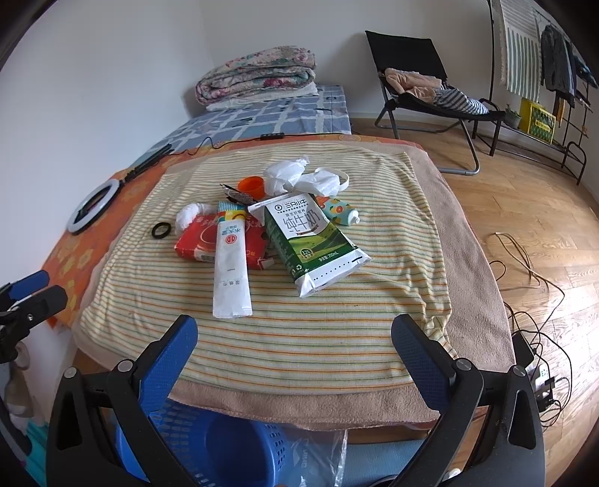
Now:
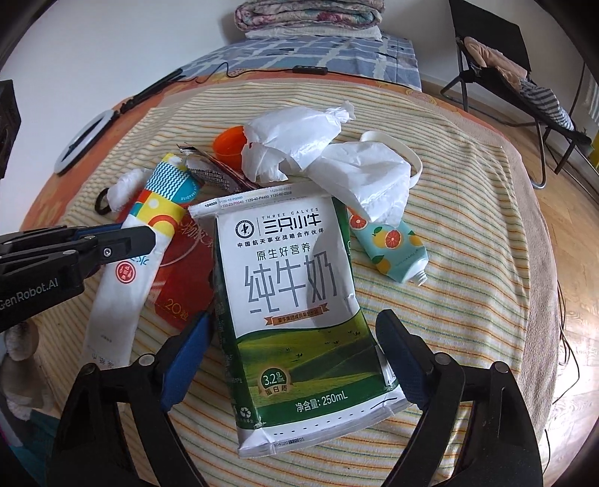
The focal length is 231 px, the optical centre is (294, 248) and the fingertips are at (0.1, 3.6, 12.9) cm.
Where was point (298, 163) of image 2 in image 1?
[291, 184]
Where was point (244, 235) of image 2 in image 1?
[278, 209]
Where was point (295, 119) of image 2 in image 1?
[285, 166]
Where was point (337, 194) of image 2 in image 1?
[310, 191]
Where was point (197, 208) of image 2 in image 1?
[251, 207]
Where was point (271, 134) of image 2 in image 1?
[278, 173]
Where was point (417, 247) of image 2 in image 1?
[351, 209]
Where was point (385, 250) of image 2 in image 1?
[337, 214]
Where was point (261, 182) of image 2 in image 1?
[276, 194]
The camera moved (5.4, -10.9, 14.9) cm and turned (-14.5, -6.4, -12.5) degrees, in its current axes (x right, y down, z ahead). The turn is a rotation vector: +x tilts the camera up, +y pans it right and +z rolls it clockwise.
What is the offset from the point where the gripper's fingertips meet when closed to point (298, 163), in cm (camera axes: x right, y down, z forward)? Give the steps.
In image 1: (291, 184)
Lens distortion: small
Without the rotation = (291, 184) rotated by (14.5, 6.4, 12.5) degrees = (341, 118)
Parallax in y = 118 - 163 = -45 px
Pixels from centre = 118 - 248 = -130 px
Depth = (focal length * move down - pixels from centre * move ahead) / parallax = (231 * (-10.9) - (-130) * 14.9) / (-45) = (-2517.9 - (-1937)) / (-45) = -580.9 / (-45) = 12.9 cm
Right of the camera ~ 0.2 cm
Down from the camera ~ -5.0 cm
From the fingertips = (right, down, depth) - fingertips = (0.2, -5.0, 12.9) - (0.1, 3.6, 12.9) = (0.1, -8.6, 0.0) cm
Would closing now pinch that exact spot? no
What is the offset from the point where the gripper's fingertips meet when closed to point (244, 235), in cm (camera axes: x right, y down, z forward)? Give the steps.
In image 1: (278, 209)
Lens distortion: small
Without the rotation = (278, 209) rotated by (14.5, 6.4, 12.5) degrees = (320, 145)
Parallax in y = 145 - 235 = -90 px
Pixels from centre = 145 - 248 = -103 px
Depth = (focal length * move down - pixels from centre * move ahead) / parallax = (231 * (-10.9) - (-103) * 14.9) / (-90) = (-2517.9 - (-1534.7)) / (-90) = -983.2 / (-90) = 10.9 cm
Right of the camera = (x - centre x) * depth / focal length = (244 - 294) * 10.9 / 231 = -2.4 cm
Down from the camera = (y - centre y) * depth / focal length = (235 - 248) * 10.9 / 231 = -0.6 cm
From the fingertips = (right, down, depth) - fingertips = (-2.4, -0.6, 10.9) - (0.1, 3.6, 12.9) = (-2.5, -4.2, -2.0) cm
Would closing now pinch that exact spot? no
